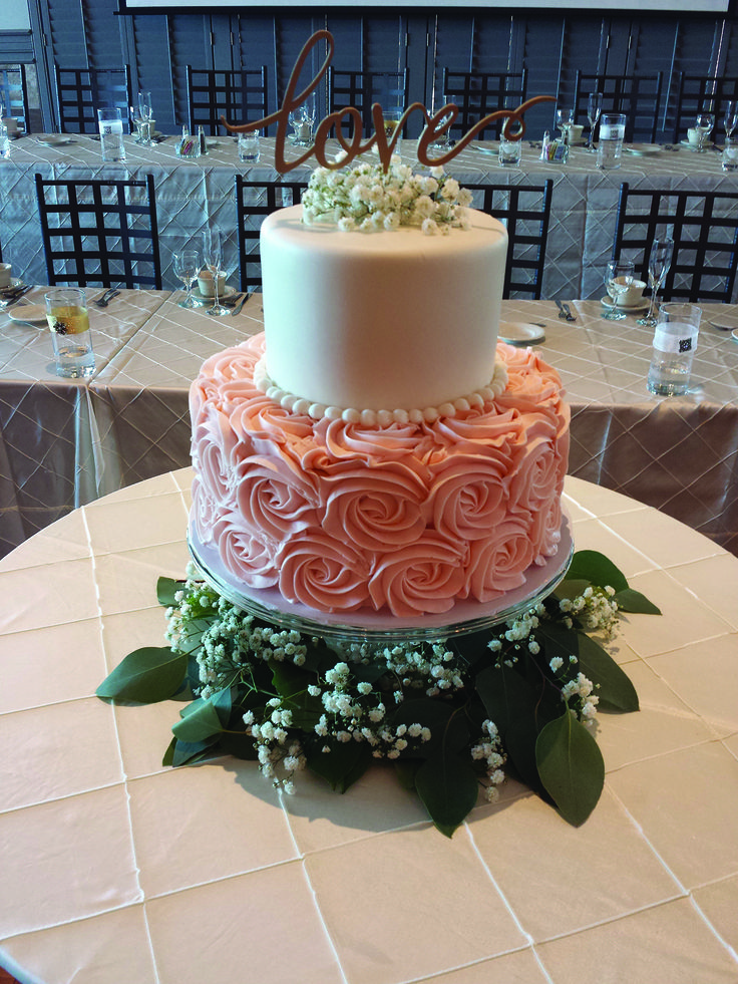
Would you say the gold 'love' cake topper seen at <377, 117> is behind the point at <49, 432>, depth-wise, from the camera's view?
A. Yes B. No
B.

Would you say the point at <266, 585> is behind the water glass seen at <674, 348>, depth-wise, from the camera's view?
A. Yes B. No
B.

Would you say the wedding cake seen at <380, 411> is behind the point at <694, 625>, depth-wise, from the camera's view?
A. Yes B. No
B.

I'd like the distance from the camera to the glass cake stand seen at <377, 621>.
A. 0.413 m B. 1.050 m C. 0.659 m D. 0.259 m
B.

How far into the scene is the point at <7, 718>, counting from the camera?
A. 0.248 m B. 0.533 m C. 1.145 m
C.

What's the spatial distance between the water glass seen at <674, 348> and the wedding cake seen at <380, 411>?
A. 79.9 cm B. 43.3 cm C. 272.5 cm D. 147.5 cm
A.

